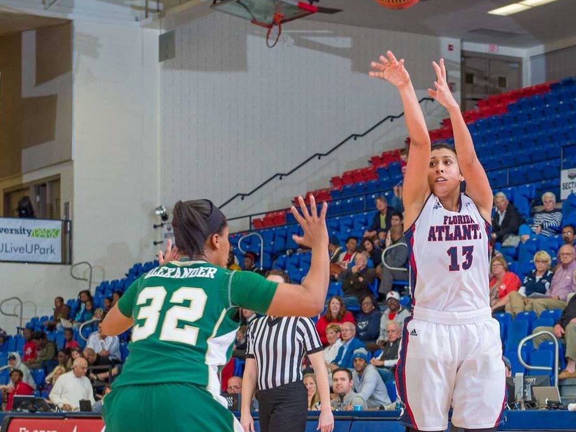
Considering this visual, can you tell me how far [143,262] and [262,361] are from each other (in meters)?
16.2

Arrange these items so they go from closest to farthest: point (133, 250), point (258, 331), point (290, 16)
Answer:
point (258, 331)
point (290, 16)
point (133, 250)

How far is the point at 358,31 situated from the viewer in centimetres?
2622

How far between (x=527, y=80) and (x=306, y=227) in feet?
79.6

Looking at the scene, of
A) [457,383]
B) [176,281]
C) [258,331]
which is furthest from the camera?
[258,331]

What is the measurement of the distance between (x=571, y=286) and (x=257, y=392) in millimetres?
5812

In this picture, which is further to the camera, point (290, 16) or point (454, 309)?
point (290, 16)

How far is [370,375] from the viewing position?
11194 mm

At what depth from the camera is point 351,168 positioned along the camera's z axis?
85.2 ft

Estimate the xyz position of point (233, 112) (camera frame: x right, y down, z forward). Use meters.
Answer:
(-1.24, -2.38, 24.93)

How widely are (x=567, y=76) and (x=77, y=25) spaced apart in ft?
37.9

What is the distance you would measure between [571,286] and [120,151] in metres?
13.5

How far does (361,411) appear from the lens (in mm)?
8304

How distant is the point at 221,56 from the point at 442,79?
65.6 feet

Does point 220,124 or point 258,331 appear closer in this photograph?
point 258,331

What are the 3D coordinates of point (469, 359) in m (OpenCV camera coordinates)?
(0.81, 0.63, 4.83)

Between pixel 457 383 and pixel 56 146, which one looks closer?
pixel 457 383

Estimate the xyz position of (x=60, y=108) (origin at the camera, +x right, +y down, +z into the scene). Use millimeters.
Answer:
(-4942, -2346, 23741)

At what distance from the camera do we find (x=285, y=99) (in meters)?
25.6

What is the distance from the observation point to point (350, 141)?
26.2 meters

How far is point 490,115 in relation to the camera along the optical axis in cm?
2421

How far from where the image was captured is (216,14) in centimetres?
2453

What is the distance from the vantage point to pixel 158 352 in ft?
13.0
